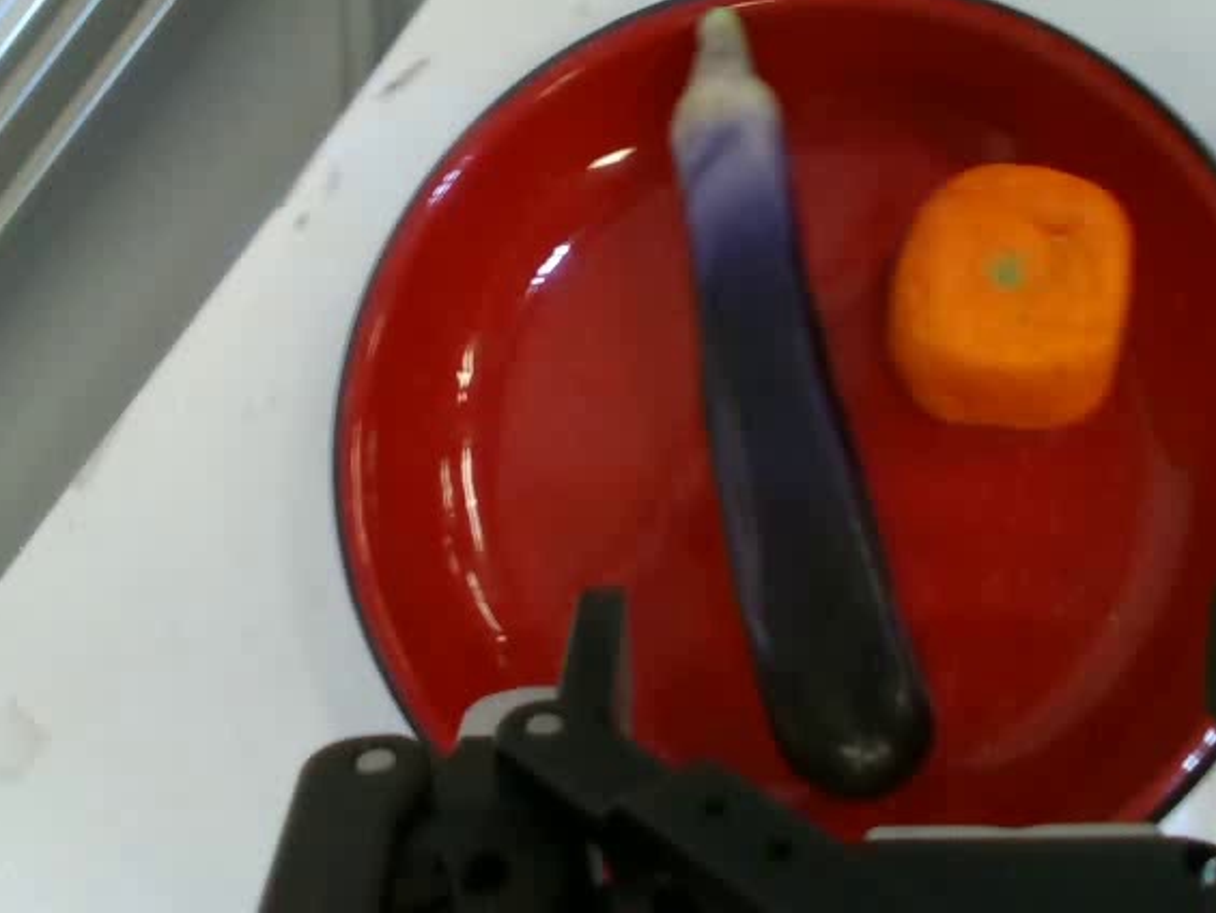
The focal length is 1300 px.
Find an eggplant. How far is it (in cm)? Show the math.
Pixel: (784, 507)
Edge pixels: (688, 85), (869, 794)
Span in the image = √((869 - 688)² + (794 - 85)²) = 732 px
Physical span ≈ 17.7 cm
Distance from the camera = focal length · physical span / span in the image = 1300 · 17.7 / 732 = 31.4 cm
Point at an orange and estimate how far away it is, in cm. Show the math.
Pixel: (1008, 296)
Edge pixels: (997, 427), (1024, 164)
Span in the image = √((1024 - 997)² + (427 - 164)²) = 264 px
Physical span ≈ 6.6 cm
Distance from the camera = focal length · physical span / span in the image = 1300 · 6.6 / 264 = 32.5 cm
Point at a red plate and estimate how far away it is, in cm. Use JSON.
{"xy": [481, 442], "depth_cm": 37.4}
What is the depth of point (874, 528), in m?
0.316
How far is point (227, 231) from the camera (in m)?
0.476
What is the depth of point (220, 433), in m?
0.396
